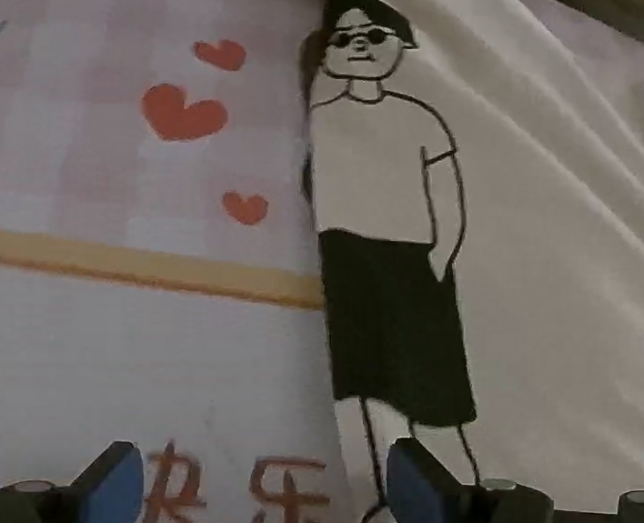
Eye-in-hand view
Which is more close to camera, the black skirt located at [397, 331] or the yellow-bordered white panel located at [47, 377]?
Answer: The yellow-bordered white panel.
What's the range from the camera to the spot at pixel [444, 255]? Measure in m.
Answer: 0.249 metres.
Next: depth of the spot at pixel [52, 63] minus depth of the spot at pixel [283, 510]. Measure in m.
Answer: 0.077 metres.
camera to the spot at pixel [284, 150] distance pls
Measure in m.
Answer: 0.269 metres.
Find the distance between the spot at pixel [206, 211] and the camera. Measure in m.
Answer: 0.236 metres.
